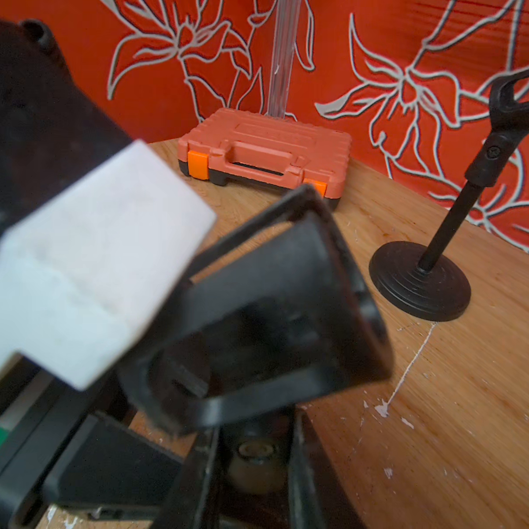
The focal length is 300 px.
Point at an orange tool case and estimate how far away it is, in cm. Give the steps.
Position in the image: (276, 153)
Opposite edges: (181, 137), (346, 171)
Apparent span = sqrt((346 - 181)^2 + (171 - 137)^2) = 168 px
True span ≈ 26.6 cm
Depth = focal length * true span / apparent span = 300 * 26.6 / 168 = 47.5 cm
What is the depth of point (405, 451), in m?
0.230
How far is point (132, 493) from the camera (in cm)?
8.5
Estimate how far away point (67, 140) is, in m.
0.047
